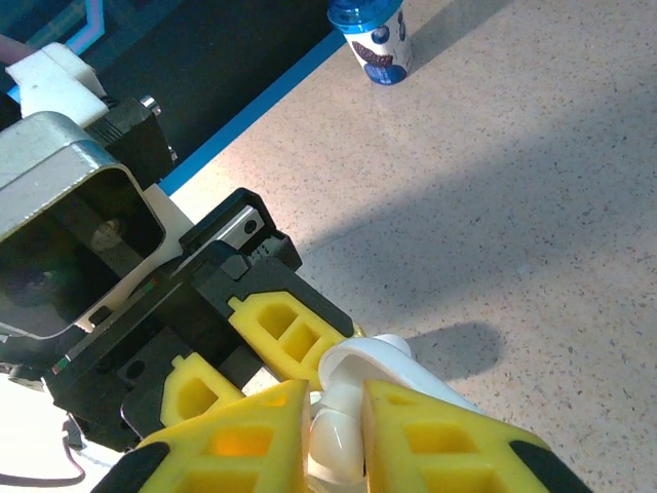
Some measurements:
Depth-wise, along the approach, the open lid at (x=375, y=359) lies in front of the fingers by 0.006 m.
